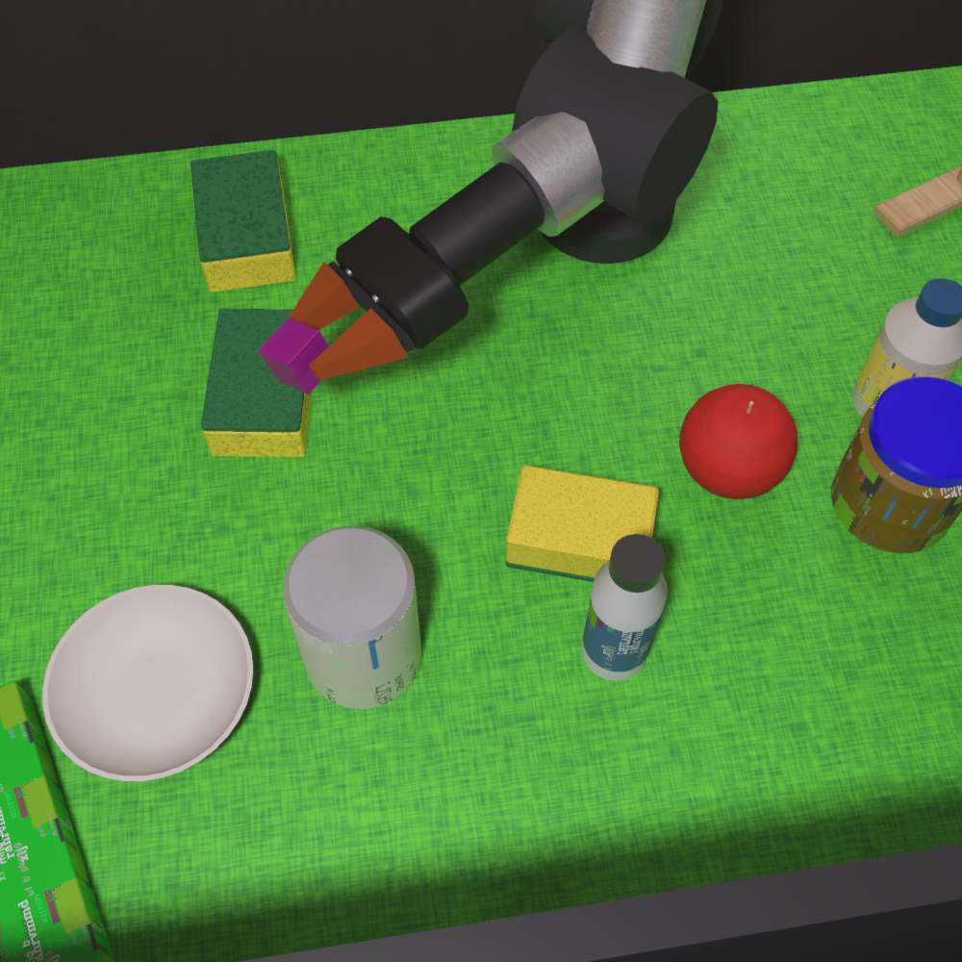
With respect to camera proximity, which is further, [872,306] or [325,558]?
[872,306]

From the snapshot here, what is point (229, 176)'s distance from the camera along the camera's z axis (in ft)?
3.050

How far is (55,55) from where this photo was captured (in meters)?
1.303

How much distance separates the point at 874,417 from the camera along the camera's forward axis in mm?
750

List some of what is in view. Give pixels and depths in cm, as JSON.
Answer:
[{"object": "sponge", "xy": [573, 520], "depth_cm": 78.0}]

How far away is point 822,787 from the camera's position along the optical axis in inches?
28.73

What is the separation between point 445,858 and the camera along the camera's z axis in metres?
0.707

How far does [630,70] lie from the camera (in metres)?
0.701

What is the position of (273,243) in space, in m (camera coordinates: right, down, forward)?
(-0.153, -0.175, 0.895)

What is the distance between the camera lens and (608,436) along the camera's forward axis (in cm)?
85.8

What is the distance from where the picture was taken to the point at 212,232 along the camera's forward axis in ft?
2.955

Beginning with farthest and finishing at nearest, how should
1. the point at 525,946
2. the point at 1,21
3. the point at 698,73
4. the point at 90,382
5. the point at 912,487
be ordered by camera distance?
the point at 698,73 > the point at 1,21 > the point at 90,382 > the point at 912,487 > the point at 525,946

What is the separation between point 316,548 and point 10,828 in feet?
0.762

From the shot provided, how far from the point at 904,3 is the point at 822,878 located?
49.21 inches

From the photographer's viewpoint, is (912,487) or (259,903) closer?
(259,903)

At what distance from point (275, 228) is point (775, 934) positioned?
2.059ft

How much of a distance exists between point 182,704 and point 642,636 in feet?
0.940

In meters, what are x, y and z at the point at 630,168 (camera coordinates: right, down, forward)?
(0.086, -0.179, 0.694)
